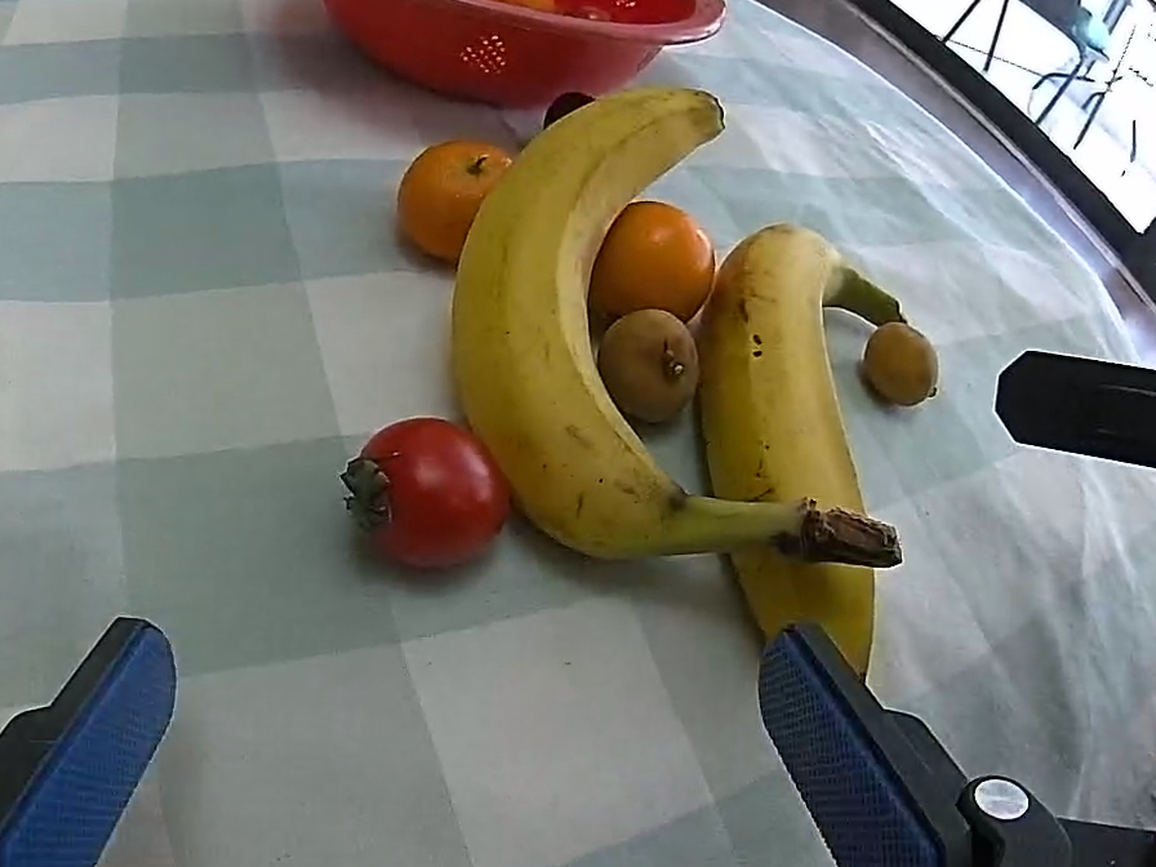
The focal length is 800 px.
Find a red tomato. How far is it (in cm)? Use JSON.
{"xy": [427, 490], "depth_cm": 16.5}
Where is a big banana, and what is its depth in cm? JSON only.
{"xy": [586, 479], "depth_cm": 17.5}
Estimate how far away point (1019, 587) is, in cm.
21.7
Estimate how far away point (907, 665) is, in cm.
19.1
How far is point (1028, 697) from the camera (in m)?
0.19
